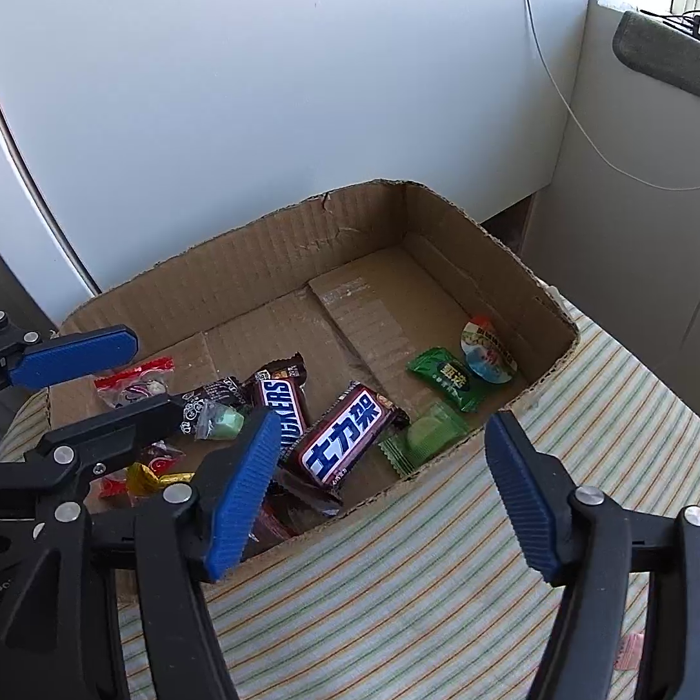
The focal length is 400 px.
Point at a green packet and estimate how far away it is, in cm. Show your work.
Pixel: (435, 365)
Endpoints: (420, 353), (481, 400)
Apparent size = √((481 − 420)² + (400 − 353)²) = 77 px
Actual size ≈ 4.5 cm
Distance = focal length × actual size / apparent size = 400 × 4.5 / 77 = 23.4 cm
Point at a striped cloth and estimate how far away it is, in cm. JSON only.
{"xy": [402, 622], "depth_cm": 14.8}
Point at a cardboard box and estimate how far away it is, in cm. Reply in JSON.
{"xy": [356, 278], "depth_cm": 27.6}
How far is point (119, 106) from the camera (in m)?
0.171
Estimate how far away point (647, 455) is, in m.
0.191
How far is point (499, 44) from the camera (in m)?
0.325
